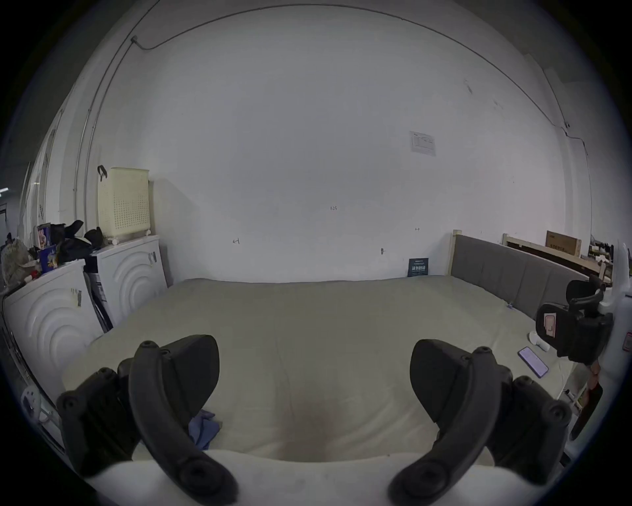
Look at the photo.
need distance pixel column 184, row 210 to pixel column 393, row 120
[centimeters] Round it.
roughly 161 cm
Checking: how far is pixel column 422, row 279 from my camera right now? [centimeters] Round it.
115 cm from the camera.
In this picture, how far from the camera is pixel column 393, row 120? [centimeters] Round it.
102 cm from the camera.
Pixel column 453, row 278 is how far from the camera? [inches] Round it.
That's 42 in.
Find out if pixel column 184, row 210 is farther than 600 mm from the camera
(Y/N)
Y
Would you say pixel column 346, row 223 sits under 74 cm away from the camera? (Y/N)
N
